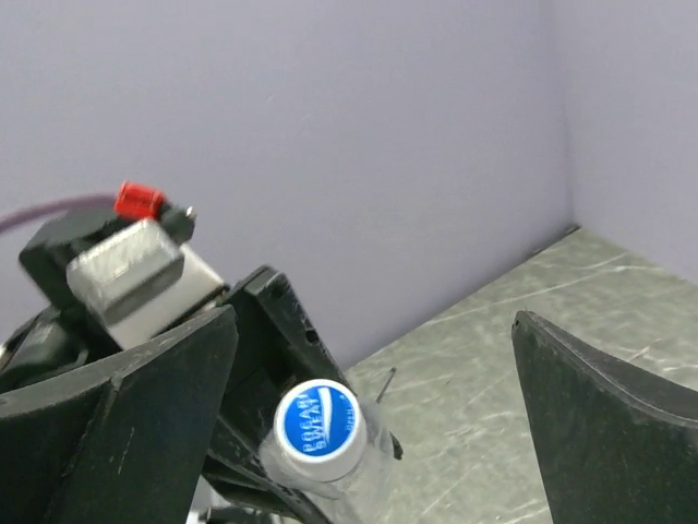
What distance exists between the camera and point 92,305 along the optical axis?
21.3cm

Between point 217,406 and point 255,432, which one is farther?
point 255,432

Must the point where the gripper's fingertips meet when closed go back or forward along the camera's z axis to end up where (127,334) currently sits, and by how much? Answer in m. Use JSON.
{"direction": "forward", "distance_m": 0.078}

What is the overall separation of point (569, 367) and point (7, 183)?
659 millimetres

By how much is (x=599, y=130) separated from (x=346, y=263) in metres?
0.469

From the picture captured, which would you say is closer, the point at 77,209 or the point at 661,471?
the point at 661,471

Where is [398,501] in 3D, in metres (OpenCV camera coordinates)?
(0.066, 0.313, 0.613)

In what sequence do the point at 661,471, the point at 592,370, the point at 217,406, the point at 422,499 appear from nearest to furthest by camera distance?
the point at 661,471 → the point at 592,370 → the point at 217,406 → the point at 422,499

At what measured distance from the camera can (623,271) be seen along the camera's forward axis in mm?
763

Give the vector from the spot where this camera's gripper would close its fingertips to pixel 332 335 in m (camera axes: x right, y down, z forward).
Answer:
(-0.035, 0.109, 0.673)

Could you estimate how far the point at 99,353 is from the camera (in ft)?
1.057

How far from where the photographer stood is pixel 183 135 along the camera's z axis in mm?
612

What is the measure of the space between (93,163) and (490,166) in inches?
22.99

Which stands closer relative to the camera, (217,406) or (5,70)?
(217,406)

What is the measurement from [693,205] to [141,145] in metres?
0.752

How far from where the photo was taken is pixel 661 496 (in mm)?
63

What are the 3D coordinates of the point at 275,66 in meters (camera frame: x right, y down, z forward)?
(-0.093, -0.251, 0.614)

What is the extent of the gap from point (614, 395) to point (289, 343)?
0.667 ft

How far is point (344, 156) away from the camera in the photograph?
69.4cm

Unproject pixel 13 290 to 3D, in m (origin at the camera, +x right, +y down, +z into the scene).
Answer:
(-0.431, 0.037, 0.646)

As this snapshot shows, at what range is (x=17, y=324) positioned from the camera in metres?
0.664

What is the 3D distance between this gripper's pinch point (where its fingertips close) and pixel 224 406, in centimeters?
15.2

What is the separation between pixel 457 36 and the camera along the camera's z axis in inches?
26.57

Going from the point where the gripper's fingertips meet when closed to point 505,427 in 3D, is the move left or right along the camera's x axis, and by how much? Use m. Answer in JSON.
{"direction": "right", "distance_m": 0.208}

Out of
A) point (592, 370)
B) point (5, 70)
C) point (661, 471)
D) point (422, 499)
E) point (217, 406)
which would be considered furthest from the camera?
point (422, 499)

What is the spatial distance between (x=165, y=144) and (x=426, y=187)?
0.389m

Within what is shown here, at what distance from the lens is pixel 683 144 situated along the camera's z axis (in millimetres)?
605
